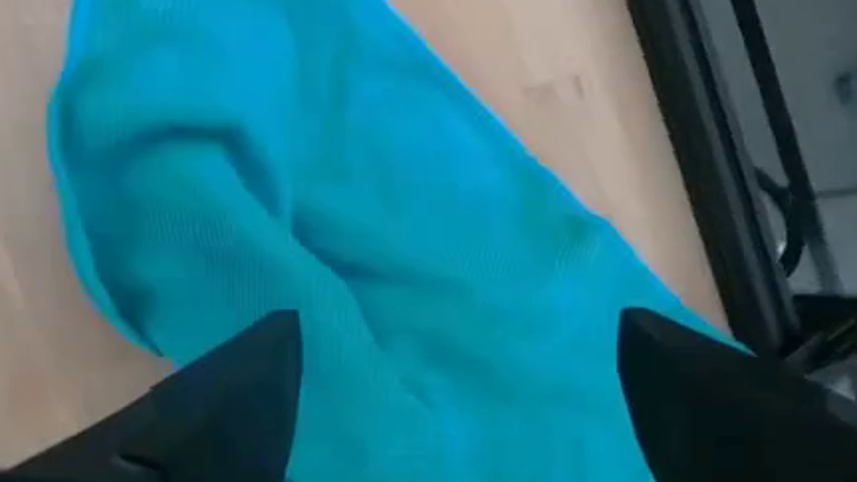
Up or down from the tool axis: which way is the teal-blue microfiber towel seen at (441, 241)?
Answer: down
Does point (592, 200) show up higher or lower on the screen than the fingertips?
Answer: higher
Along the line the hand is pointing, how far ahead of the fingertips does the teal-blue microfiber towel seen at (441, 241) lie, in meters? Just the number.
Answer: 0.116
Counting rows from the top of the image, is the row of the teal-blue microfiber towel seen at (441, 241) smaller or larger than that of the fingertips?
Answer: smaller
